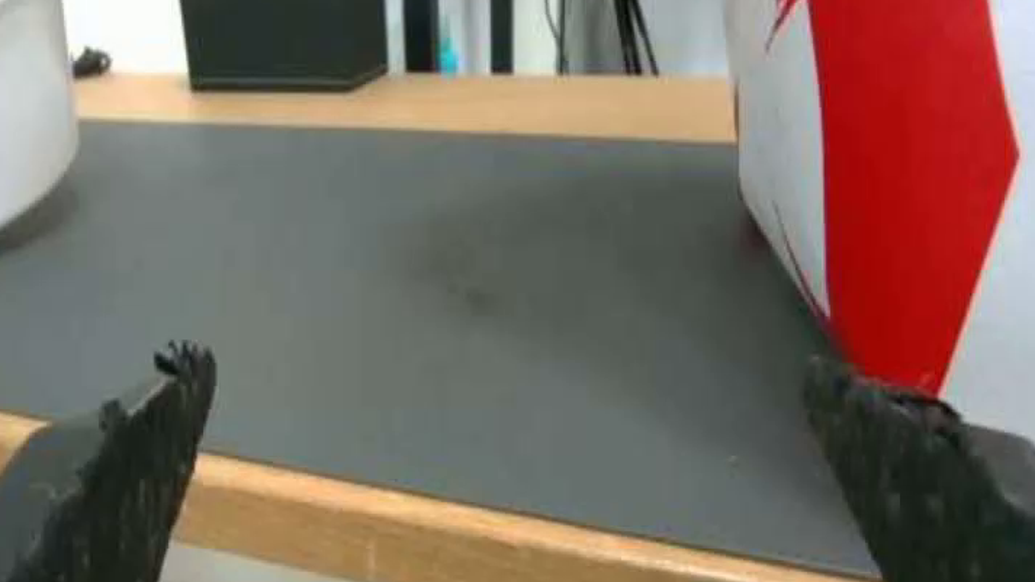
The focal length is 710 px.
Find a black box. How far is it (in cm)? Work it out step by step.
Position in the image: (266, 28)
Edges: (184, 35), (385, 25)
Apparent span = √((385 - 184)² + (35 - 25)²) = 201 px
Real span ≈ 22.4 cm
Distance = focal length · real span / apparent span = 710 · 22.4 / 201 = 79.1 cm
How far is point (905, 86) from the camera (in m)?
0.18
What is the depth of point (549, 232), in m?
0.42
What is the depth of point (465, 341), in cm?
31.9
